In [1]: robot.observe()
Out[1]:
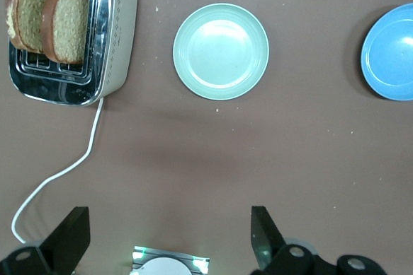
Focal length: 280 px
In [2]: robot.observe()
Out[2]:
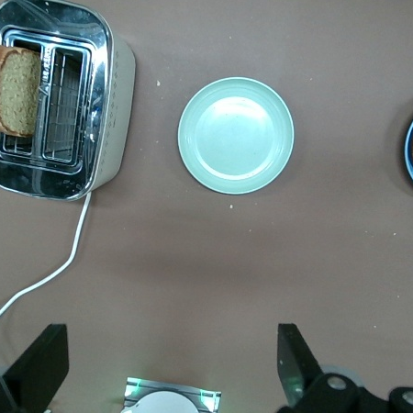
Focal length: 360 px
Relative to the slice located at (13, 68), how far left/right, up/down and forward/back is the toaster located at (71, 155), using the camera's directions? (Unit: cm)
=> 5.3 cm right; 9.7 cm down; 4.6 cm forward
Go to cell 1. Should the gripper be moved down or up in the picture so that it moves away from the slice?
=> Down
